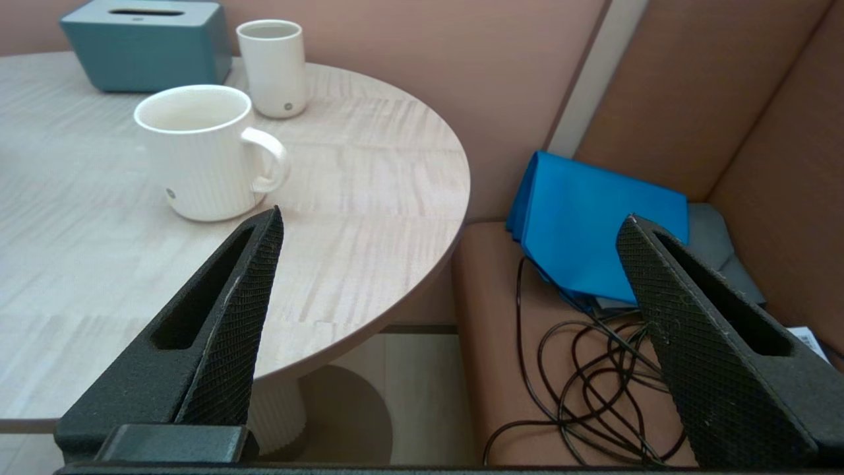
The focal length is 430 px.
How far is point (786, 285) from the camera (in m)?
0.662
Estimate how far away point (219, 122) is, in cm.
40.1
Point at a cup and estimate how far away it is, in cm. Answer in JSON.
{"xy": [198, 152], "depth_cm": 34.5}
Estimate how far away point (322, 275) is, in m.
0.347
